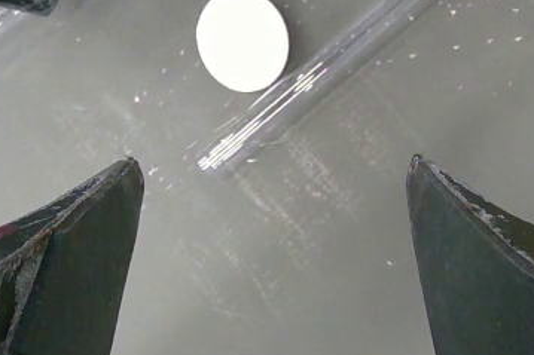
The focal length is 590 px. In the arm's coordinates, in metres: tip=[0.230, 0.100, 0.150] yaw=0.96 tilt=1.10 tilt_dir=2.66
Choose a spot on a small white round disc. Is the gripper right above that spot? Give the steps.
Small white round disc: at (240, 28)
Going straight down, the gripper lands at: (349, 199)
Error right in the picture ≈ -0.051 m
Error up in the picture ≈ 0.084 m
Picture right, in the arm's axes = (cos(yaw), sin(yaw)) = (cos(0.96), sin(0.96)) = (0.574, 0.819)
Picture up, in the arm's axes = (-sin(yaw), cos(yaw)) = (-0.819, 0.574)
Move = error right * picture right + error up * picture up = -0.051 * (0.574, 0.819) + 0.084 * (-0.819, 0.574) = (-0.098, 0.006) m
Target = tip + move = (0.230, 0.100) + (-0.098, 0.006) = (0.132, 0.106) m
Distance to move = sqrt((-0.098)^2 + 0.006^2) = 0.098 m
Lined up (within 0.02 m)? 0.098 >= 0.02, so no
